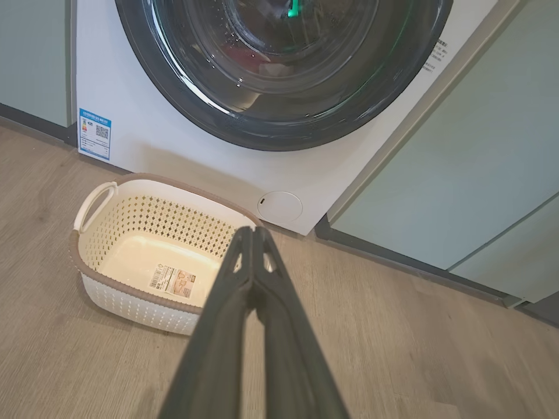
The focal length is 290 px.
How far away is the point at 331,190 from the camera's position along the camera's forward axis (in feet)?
2.264

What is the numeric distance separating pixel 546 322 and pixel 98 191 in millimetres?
1580

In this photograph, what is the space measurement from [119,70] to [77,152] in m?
0.301

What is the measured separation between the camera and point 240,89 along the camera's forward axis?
1.713 feet

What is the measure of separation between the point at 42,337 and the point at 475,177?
0.882m

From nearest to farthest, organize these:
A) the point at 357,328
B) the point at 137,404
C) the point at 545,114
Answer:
the point at 137,404, the point at 545,114, the point at 357,328

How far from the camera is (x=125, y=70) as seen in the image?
51.3cm

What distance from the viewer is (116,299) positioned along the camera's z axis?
41.9 centimetres

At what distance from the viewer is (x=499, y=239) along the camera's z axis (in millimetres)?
806

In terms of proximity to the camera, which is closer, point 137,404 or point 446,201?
point 137,404

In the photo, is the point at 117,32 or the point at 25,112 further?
the point at 25,112

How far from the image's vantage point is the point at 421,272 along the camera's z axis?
39.43 inches

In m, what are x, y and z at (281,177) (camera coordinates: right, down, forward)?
(0.003, -0.076, 0.671)

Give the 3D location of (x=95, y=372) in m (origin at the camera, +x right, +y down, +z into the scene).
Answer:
(-0.278, 0.248, 0.416)

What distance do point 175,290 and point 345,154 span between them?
446 millimetres

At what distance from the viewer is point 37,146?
0.655 metres

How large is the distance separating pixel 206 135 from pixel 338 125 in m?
0.275

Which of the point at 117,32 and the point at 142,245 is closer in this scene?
the point at 117,32

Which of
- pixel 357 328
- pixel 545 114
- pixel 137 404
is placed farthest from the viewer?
pixel 357 328

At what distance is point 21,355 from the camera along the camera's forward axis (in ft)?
1.266

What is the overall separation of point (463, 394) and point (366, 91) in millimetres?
759

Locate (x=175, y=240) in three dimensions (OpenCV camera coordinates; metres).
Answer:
(-0.229, 0.068, 0.619)

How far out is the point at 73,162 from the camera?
2.192ft
